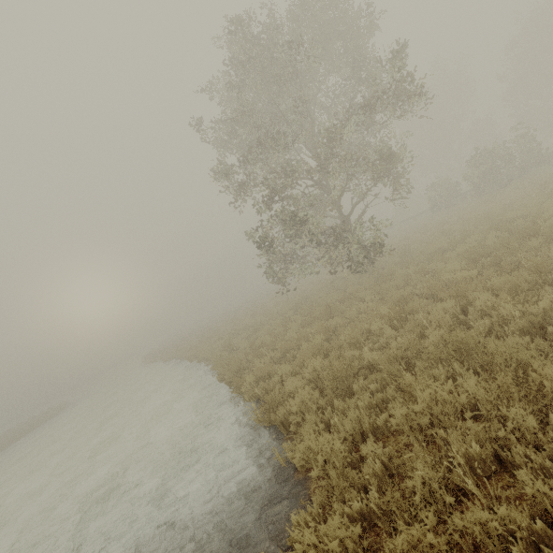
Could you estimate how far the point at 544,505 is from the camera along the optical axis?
2.49 m

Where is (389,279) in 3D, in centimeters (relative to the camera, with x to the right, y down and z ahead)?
(457, 10, 1194)

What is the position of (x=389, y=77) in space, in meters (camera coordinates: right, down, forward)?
(4.29, -7.55, 11.08)

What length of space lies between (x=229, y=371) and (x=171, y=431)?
263cm

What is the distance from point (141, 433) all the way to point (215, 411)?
170 inches

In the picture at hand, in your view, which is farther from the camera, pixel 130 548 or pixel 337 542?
pixel 130 548

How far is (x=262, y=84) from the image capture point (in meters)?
12.9

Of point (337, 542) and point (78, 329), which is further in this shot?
point (78, 329)

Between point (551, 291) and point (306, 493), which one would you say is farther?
point (551, 291)

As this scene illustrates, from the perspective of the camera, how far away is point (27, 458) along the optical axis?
18621 millimetres

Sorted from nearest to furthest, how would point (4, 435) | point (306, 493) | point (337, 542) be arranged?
1. point (337, 542)
2. point (306, 493)
3. point (4, 435)

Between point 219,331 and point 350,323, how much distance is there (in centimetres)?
1756

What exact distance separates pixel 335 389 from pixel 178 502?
3697mm

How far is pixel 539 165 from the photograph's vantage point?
2052 centimetres

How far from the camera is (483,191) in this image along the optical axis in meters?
22.2

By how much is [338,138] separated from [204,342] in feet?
50.7

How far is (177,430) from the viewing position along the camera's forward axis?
32.6ft

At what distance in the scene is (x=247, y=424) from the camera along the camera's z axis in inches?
289

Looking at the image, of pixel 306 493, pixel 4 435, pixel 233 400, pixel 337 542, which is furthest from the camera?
pixel 4 435

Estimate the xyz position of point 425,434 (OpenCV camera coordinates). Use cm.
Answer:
(206, 218, 411)

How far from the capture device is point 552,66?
97.1ft
